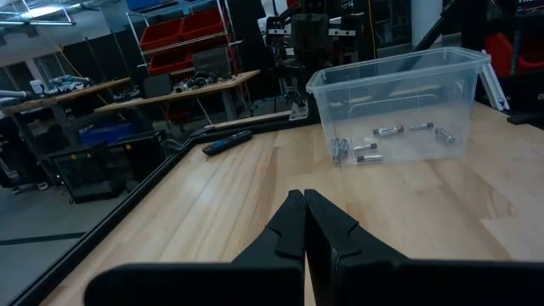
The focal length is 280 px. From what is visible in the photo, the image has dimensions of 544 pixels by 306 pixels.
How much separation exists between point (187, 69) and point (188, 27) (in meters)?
0.517

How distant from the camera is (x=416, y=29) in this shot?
4858 millimetres

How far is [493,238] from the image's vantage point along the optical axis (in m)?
0.279

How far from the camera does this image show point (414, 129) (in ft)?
1.400

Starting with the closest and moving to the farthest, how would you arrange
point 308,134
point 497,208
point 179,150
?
point 497,208 < point 308,134 < point 179,150

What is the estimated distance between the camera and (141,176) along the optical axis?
250.5cm

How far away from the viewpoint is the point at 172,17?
3526 millimetres

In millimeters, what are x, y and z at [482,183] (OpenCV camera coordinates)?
(276, 37, 360)

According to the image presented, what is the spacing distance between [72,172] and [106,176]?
34.1 centimetres

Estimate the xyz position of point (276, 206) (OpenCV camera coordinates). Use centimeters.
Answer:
(0.4, 7.8, 41.7)

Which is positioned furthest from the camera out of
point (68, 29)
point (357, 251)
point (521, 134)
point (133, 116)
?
point (68, 29)

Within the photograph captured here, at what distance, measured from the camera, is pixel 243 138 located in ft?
2.360

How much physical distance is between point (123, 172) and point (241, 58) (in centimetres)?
204.3

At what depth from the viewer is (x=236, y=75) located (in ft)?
10.242

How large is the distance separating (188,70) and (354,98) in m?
3.426

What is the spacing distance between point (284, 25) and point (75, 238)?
7.889 ft

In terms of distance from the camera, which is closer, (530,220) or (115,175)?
(530,220)

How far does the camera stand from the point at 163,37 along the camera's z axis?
3.455 metres

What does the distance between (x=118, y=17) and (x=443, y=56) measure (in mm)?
4804

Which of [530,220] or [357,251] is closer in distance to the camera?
[357,251]

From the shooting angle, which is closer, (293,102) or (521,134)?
(521,134)

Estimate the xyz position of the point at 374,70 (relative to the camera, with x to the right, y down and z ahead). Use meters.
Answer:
(0.204, -0.173, 0.555)

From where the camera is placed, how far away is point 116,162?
8.428 ft
